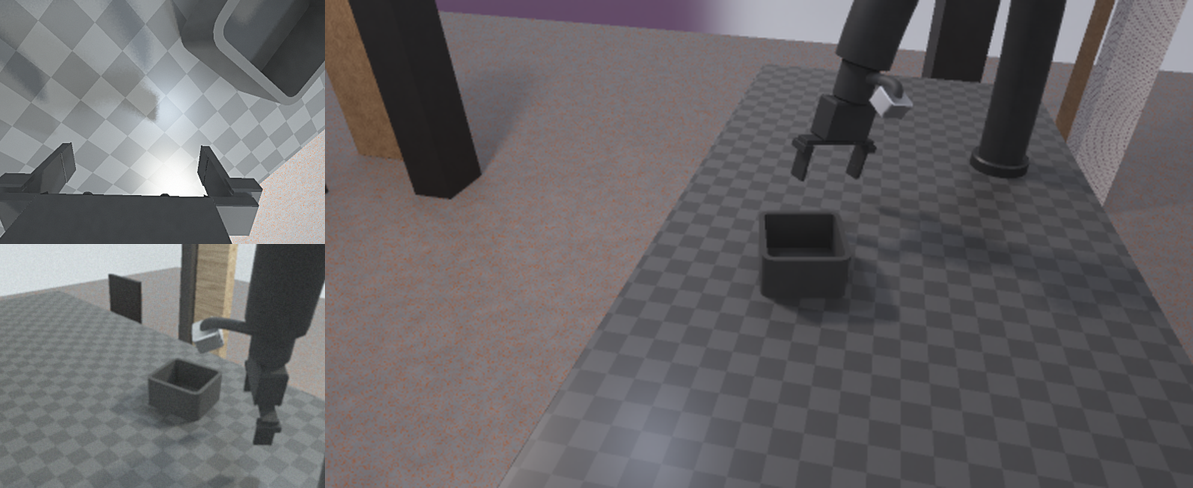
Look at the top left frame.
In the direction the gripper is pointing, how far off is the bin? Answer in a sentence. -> Measured along the approach axis, the fingertips are short of the bin by 7.5 centimeters.
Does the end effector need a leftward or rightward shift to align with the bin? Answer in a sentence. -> Horizontally, the bin is offset from the gripper to the right.
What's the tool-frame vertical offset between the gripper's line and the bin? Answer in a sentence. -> In the wrist camera image, the vertical offset of the bin from the gripper's pointing line is 8.6 centimeters up.
